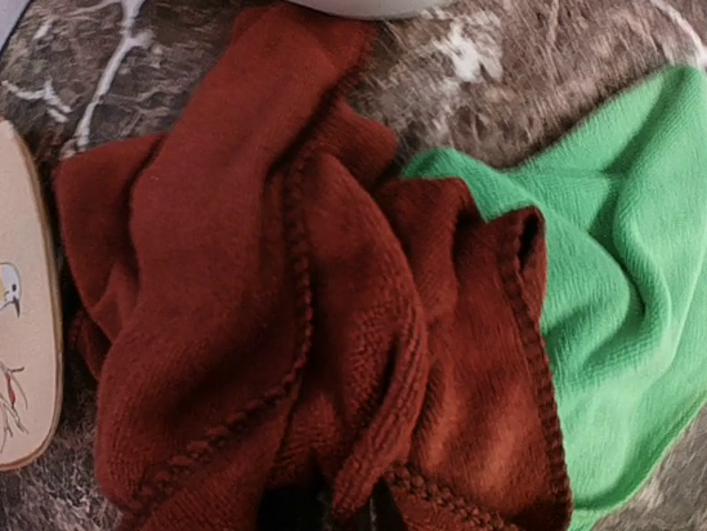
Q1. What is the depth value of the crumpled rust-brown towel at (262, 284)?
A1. 10.6 centimetres or so.

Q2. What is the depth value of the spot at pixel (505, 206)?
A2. 12.9 centimetres or so.

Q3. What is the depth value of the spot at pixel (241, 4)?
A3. 16.8 centimetres or so.

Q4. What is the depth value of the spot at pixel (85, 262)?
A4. 14.9 centimetres or so.

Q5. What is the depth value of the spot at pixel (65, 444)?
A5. 18.9 centimetres or so.

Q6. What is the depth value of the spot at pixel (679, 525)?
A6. 15.1 centimetres or so.

